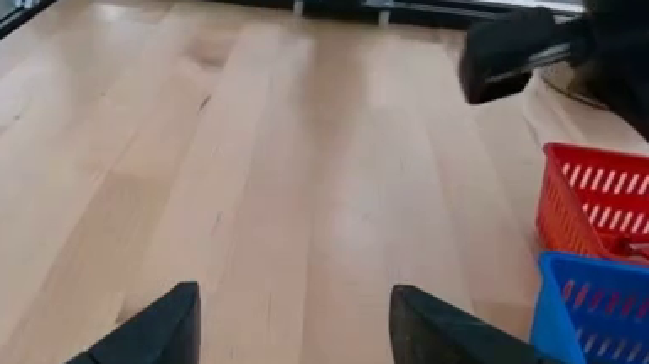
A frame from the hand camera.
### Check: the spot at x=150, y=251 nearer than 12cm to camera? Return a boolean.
False

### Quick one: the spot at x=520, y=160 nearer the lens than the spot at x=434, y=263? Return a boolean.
False

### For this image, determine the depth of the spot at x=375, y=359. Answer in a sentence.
The z-distance from the camera to the spot at x=375, y=359 is 26.8cm.

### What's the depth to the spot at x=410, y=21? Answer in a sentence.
The range from the camera to the spot at x=410, y=21 is 72.4cm.

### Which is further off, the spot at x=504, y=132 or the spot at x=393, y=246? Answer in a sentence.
In this photo, of the spot at x=504, y=132 and the spot at x=393, y=246, the more distant one is the spot at x=504, y=132.

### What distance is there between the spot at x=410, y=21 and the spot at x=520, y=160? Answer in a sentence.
The straight-line distance between the spot at x=410, y=21 and the spot at x=520, y=160 is 32.4cm.

